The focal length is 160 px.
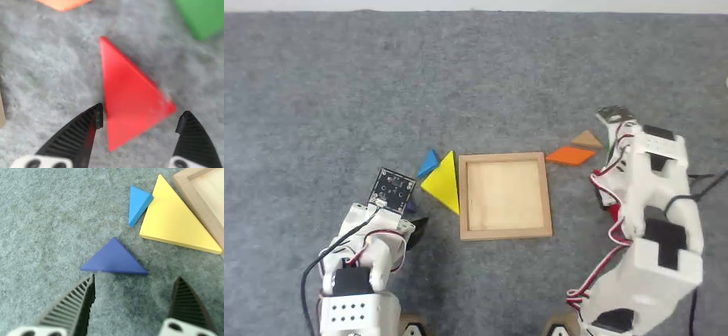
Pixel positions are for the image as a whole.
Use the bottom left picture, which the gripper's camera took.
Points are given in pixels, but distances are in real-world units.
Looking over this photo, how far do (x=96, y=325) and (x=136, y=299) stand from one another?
4.5cm

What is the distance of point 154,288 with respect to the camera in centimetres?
14.1

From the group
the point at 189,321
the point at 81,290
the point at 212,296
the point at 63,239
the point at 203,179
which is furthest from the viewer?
the point at 63,239

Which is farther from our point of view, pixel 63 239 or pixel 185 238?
pixel 63 239

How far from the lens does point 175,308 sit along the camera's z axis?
0.09 m

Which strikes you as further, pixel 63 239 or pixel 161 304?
pixel 63 239

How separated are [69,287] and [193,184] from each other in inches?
6.33

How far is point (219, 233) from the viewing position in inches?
5.22

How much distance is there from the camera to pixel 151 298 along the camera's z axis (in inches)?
5.49

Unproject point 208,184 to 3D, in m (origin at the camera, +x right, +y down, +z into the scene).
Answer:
(0.090, -0.065, 0.148)

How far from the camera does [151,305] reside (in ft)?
0.45

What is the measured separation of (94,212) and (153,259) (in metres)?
0.09

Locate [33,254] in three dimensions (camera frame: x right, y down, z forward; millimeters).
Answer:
(-96, 1, 194)

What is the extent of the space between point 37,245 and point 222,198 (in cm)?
20.3

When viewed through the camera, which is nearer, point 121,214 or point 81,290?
point 81,290

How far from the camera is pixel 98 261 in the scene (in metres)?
0.15

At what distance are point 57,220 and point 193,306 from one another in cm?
17.2

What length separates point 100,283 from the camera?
0.515 feet

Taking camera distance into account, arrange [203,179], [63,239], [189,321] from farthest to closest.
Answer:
[63,239], [203,179], [189,321]

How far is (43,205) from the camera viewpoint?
212mm

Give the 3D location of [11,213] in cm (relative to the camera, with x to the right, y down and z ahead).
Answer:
(-14.7, -5.8, 23.1)

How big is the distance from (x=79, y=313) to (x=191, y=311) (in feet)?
0.20

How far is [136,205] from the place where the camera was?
15.9cm
